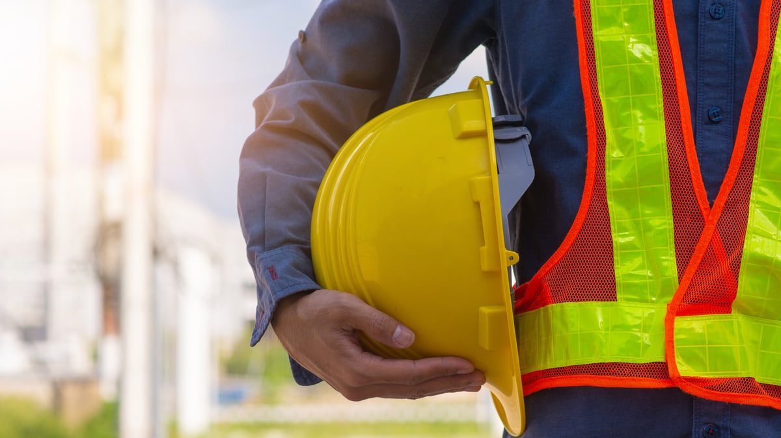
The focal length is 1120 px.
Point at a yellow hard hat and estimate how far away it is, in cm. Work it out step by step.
Location: (430, 231)
Edges: (402, 106), (511, 433)
Apparent size = √((511 - 402)² + (433 - 106)²) = 345 px
Physical size ≈ 26.5 cm
Distance from the camera = focal length · physical size / apparent size = 1120 · 26.5 / 345 = 86.0 cm
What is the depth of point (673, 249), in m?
0.811
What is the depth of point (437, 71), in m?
1.040
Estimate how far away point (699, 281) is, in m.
0.805
